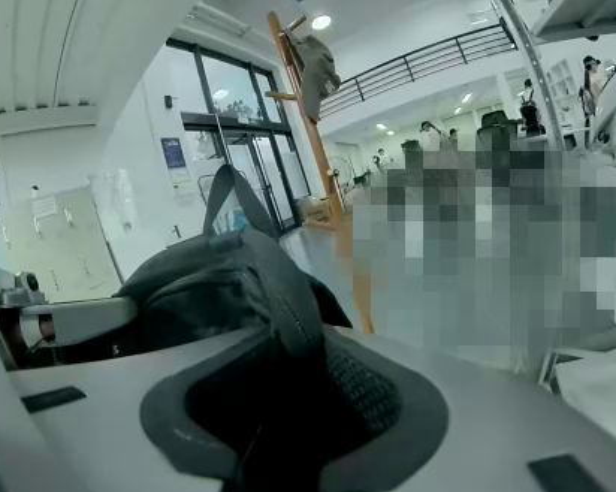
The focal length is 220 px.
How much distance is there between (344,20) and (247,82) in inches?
119.45

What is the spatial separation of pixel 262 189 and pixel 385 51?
485.9cm

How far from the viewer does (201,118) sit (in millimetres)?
3234

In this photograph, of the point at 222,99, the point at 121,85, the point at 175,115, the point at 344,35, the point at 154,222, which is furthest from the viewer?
the point at 344,35

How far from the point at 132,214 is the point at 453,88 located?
660.1 centimetres

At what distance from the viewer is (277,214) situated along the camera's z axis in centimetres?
483.5

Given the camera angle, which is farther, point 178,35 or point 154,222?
point 178,35

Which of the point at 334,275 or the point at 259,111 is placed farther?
the point at 259,111

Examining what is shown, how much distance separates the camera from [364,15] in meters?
3.904

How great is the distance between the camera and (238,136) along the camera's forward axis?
4.094 meters

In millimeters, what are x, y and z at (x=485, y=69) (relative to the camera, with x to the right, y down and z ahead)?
(4166, -3855, 3495)

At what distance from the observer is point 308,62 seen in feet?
1.499

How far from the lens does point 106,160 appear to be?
6.304ft

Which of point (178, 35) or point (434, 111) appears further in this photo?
point (434, 111)

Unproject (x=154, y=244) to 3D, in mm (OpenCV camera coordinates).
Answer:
(-1616, 20, 2111)

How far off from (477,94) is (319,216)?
16.718 ft

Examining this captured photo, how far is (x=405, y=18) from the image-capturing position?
3.766m

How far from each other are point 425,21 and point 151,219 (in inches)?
282.30

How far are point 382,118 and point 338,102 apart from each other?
53.36 inches

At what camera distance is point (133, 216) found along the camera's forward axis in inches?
76.85

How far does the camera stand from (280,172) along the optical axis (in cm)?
511.6

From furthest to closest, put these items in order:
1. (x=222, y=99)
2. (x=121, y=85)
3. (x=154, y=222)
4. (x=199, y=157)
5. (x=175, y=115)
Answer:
(x=222, y=99)
(x=199, y=157)
(x=175, y=115)
(x=154, y=222)
(x=121, y=85)

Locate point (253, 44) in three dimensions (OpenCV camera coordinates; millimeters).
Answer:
(-1273, -4794, 4051)
